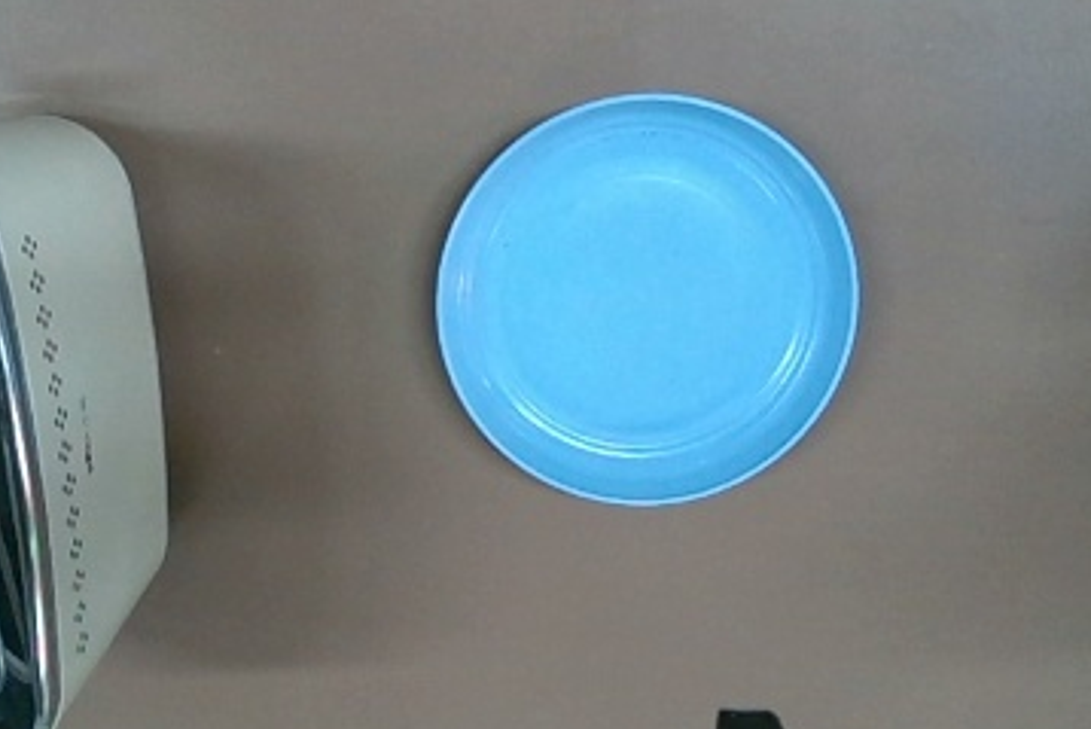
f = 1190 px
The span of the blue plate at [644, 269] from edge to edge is 7.8 inches.
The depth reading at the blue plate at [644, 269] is 22.5 inches.
